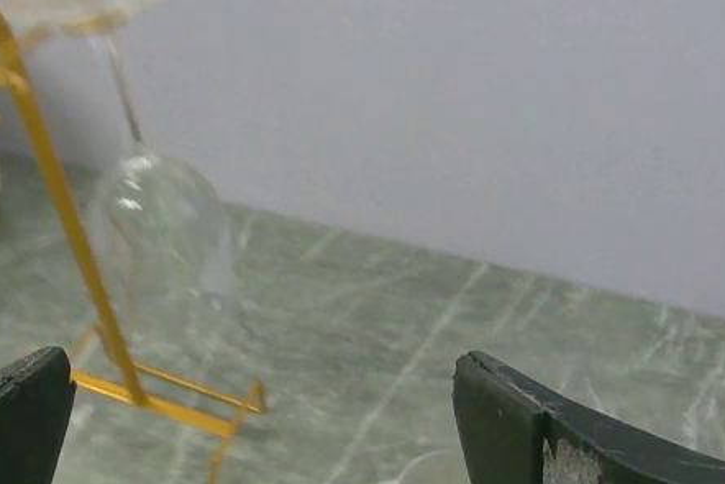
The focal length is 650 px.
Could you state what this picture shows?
The picture shows a gripper's view of a yellow stand and a clear vessel on a streaked, greenish-grey surface in front of a plain backdrop.
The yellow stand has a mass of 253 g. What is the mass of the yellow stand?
253 g
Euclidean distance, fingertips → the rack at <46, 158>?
0.221 meters
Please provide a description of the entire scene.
A yellow stand and a transparent vessel are on the left, on a greenish-grey surface with pale streaks. A plain, pale grey-blue backdrop rises behind them. Dark gripper fingers intrude at the lower left and lower right, and part of a pale object is visible at the bottom edge.
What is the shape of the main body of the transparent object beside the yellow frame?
Rounded and bulb-like
